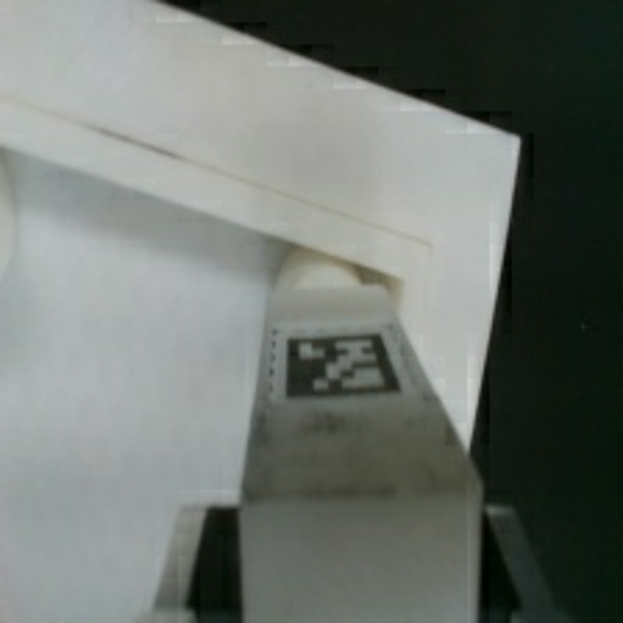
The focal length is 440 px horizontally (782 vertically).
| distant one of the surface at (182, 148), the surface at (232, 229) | the surface at (232, 229) |
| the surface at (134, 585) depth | 0.165 m |
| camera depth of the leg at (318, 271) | 0.127 m |
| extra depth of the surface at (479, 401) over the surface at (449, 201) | 0.041 m |
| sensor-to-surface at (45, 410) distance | 0.152 m |
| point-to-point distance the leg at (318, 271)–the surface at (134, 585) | 0.101 m |
